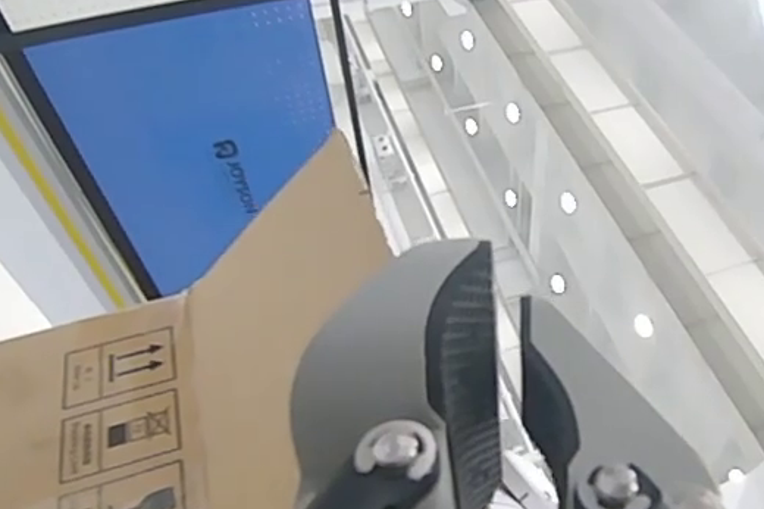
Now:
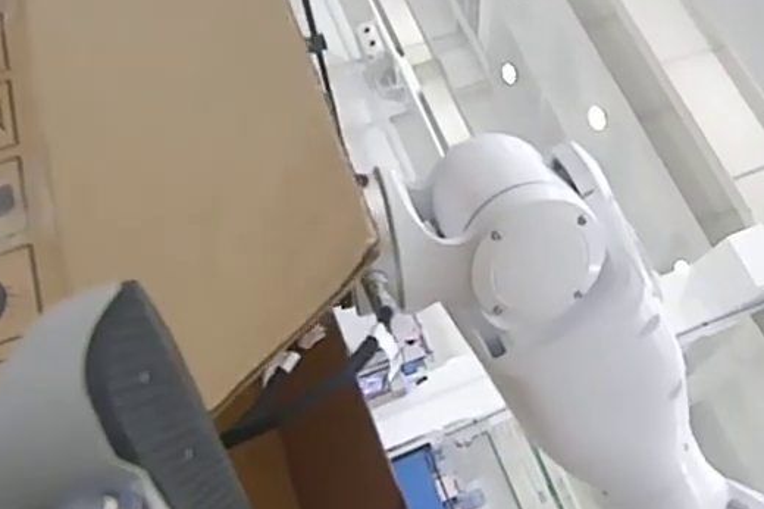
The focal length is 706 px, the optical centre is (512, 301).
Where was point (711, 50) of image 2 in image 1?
[753, 263]
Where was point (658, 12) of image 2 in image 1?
[700, 228]
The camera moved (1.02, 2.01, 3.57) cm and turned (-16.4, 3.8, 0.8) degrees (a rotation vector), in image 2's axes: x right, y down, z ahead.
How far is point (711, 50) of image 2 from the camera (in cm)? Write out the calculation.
Same point in image 1: (753, 263)
Lens distortion: small
Without the rotation = (753, 263) rotated by (16.4, -3.8, -0.8) degrees = (712, 51)
Parallax in x = 712 - 711 = 1 px, too small to triangulate
Depth by eye ≈ 749.6 cm
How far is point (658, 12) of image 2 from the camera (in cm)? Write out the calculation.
Same point in image 1: (700, 228)
Lens distortion: small
Without the rotation = (700, 228) rotated by (16.4, -3.8, -0.8) degrees = (660, 12)
Parallax in x = 660 - 658 = 2 px, too small to triangulate
Depth by eye ≈ 747.5 cm
